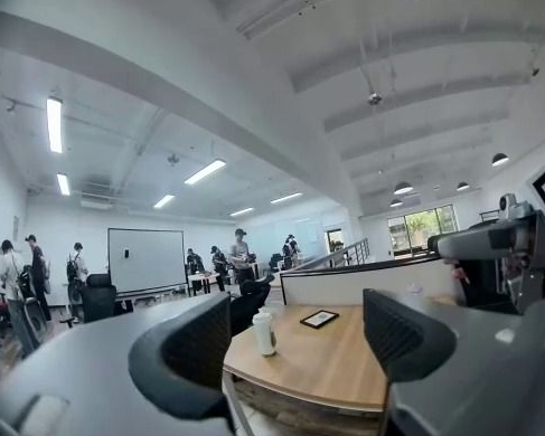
When the spot at [265, 207] and the spot at [187, 96] are compared by distance to the camera, the closer is the spot at [187, 96].
Looking through the camera, the spot at [259, 202] is about 730 centimeters away.
A straight line from the spot at [265, 207] to the spot at [323, 79] would be 556 centimeters long.
